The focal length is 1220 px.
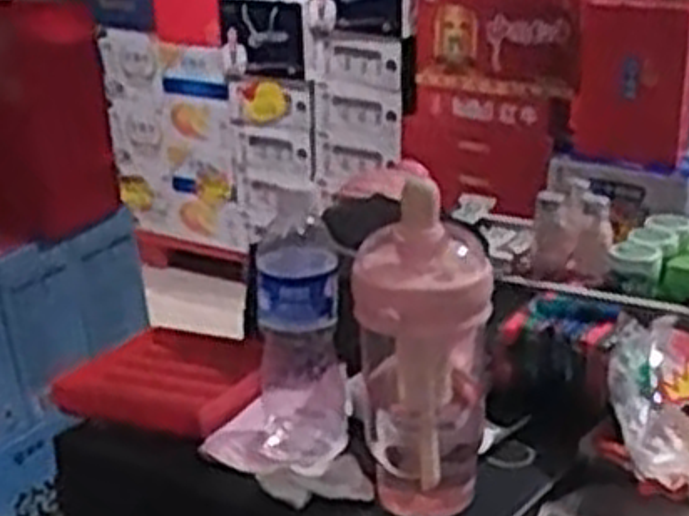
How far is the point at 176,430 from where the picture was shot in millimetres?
1063

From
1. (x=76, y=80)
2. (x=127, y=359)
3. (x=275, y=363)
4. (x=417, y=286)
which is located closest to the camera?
(x=417, y=286)

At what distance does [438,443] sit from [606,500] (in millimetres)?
158

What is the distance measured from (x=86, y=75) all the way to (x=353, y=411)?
2.026 ft

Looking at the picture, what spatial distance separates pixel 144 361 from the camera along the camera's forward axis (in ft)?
3.859

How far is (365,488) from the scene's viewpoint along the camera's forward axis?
94.8cm

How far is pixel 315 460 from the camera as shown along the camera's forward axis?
1.017 m

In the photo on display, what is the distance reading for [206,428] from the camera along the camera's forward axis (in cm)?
105.7

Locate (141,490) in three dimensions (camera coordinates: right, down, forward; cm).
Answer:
(-17.0, 19.6, 103.0)

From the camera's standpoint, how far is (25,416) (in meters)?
1.462

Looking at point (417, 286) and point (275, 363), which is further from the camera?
point (275, 363)

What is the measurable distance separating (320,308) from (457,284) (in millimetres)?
163

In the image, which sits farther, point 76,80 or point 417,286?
point 76,80

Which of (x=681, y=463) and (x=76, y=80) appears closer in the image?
(x=681, y=463)

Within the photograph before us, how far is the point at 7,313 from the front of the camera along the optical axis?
146.0 centimetres

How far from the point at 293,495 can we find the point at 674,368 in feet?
1.147

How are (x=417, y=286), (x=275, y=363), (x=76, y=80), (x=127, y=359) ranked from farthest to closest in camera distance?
(x=76, y=80) > (x=127, y=359) > (x=275, y=363) > (x=417, y=286)

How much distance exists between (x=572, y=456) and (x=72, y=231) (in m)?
0.728

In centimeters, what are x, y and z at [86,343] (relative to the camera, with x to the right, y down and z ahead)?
(-31.9, 10.6, 153.0)

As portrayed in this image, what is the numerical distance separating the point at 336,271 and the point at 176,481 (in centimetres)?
22.0

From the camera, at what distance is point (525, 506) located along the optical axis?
37.37 inches

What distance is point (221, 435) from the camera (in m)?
1.043

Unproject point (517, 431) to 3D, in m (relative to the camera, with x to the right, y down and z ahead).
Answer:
(0.148, 0.148, 1.031)
